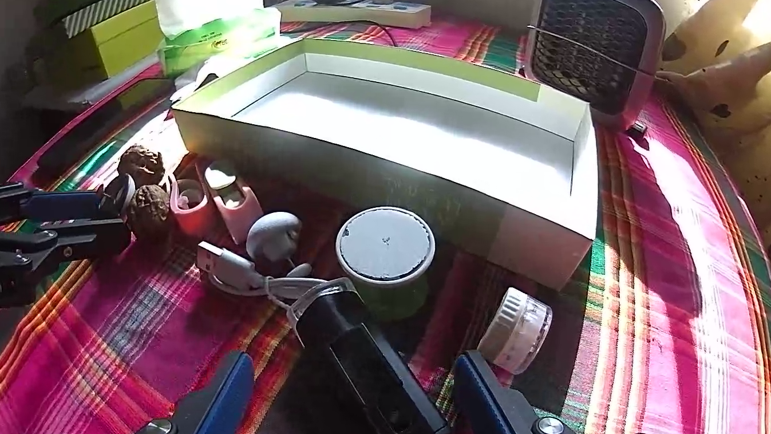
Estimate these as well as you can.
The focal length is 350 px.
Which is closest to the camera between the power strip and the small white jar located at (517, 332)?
small white jar
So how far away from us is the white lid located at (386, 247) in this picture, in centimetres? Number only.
11.8
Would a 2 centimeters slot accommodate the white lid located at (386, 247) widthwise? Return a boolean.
False
